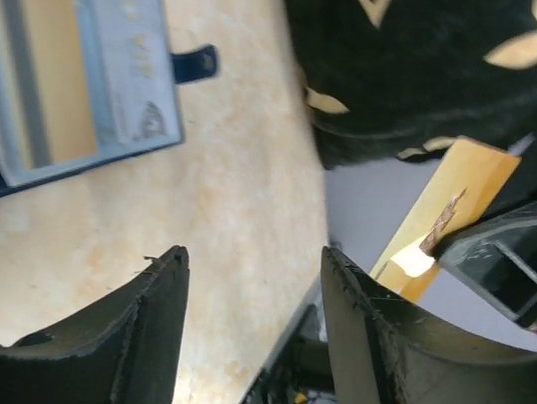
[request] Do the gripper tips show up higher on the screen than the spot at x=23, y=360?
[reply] Yes.
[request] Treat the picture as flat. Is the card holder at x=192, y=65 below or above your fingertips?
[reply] In the picture, the card holder at x=192, y=65 is above the fingertips.
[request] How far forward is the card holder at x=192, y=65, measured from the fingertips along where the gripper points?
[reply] That'd be 18.8 cm.
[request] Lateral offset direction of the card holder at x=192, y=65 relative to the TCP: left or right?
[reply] Going by the photo, left.
